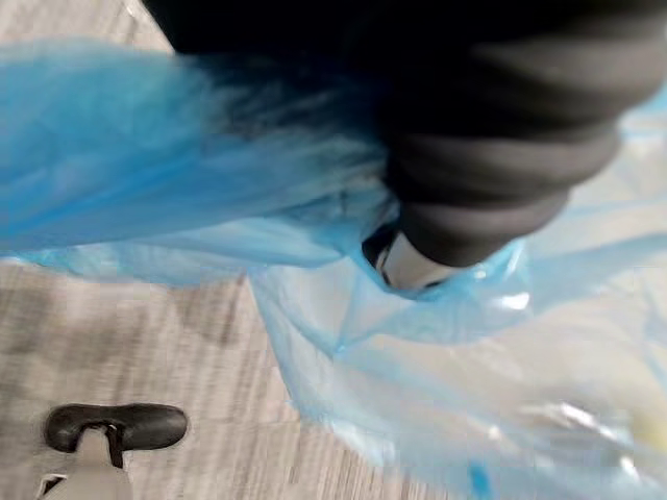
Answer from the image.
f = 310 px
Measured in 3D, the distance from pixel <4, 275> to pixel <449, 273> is 60.9 centimetres.
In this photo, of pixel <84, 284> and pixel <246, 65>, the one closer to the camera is pixel <246, 65>.
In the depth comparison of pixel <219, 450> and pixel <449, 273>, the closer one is pixel <449, 273>.
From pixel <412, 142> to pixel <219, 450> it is 70.1 centimetres.
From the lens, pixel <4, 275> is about 43.0 centimetres away.
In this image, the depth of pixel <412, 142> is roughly 5.3 centimetres.
